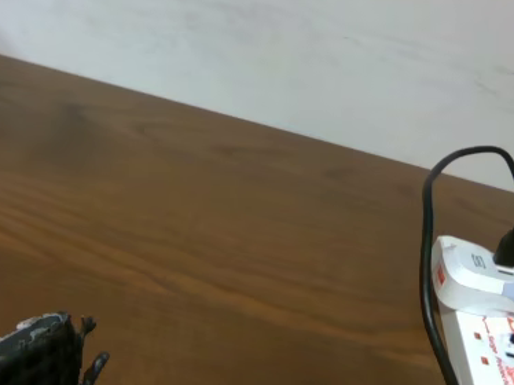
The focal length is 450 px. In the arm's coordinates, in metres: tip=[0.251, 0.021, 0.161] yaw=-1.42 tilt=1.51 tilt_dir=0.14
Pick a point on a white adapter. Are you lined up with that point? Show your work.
White adapter: pixel (483, 289)
Where the gripper would land if lowered straight down: below the image
Gap right in the image ≈ 0.163 m
Gap up in the image ≈ 0.190 m
Image right, in the arm's axes = (cos(yaw), sin(yaw)) = (cos(-1.42), sin(-1.42)) = (0.150, -0.989)
Image up, in the arm's axes = (-sin(yaw), cos(yaw)) = (0.989, 0.150)
Move = gap right · image right + gap up · image up = 0.163 · (0.150, -0.989) + 0.190 · (0.989, 0.150) = (0.212, -0.133) m
Goal = tip + move = (0.251, 0.021) + (0.212, -0.133) = (0.463, -0.112) m
Length of the move = √(0.212² + (-0.133)²) = 0.250 m
Lined up (within 0.02 m)? 0.250 ≥ 0.02, so no
